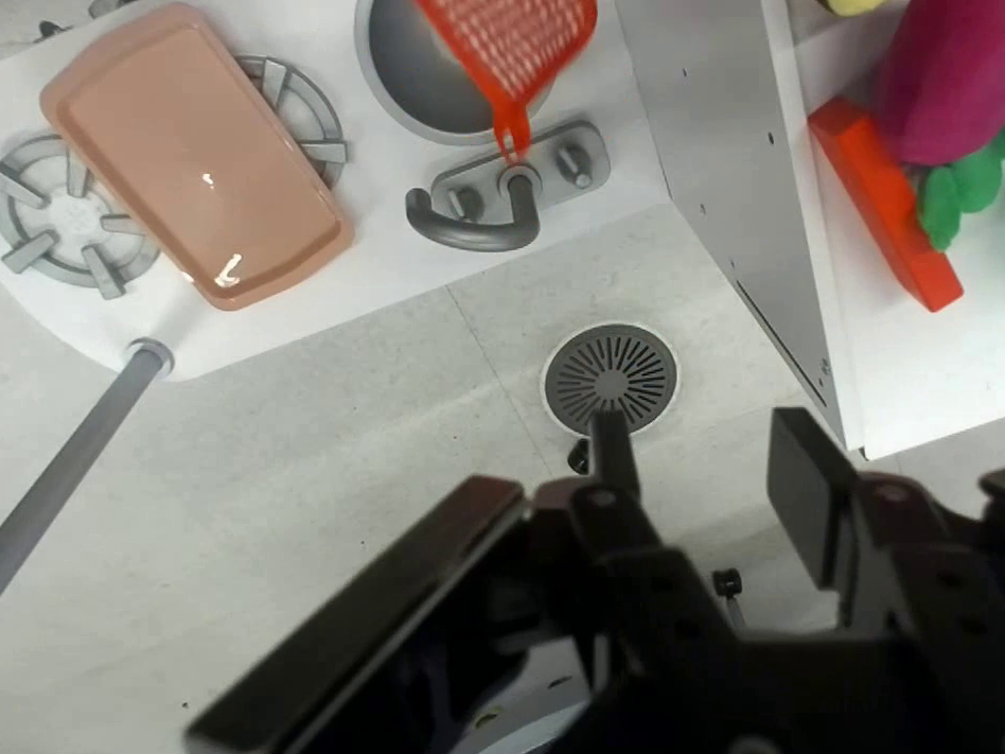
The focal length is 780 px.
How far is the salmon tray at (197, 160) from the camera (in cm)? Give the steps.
Actual span: about 14.9 cm
Edges: (129, 212), (271, 108)
Span in pixels = sqrt((271 - 129)^2 + (212 - 108)^2) = 176 px
Depth = focal length * actual span / span in pixels = 780 * 14.9 / 176 = 66.0 cm
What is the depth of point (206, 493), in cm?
139.4
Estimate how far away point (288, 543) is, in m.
1.466
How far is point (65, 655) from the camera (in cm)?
156.5
